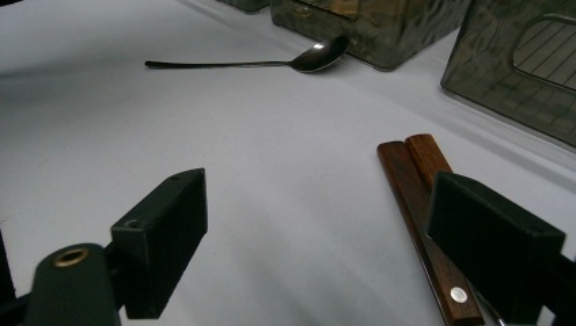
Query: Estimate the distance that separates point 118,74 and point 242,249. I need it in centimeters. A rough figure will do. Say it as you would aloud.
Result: Twenty-two centimetres.
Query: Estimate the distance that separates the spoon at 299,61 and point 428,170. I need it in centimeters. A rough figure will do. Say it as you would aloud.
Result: Fourteen centimetres.
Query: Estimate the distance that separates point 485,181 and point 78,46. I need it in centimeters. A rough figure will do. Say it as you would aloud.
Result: Thirty-nine centimetres.
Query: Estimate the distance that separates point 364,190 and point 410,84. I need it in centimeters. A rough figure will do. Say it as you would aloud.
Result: Eleven centimetres.
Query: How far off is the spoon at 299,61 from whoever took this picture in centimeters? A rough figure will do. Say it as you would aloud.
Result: Twenty-four centimetres.
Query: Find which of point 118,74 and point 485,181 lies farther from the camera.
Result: Point 118,74.
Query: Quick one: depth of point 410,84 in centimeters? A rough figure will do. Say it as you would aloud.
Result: Twenty-two centimetres.
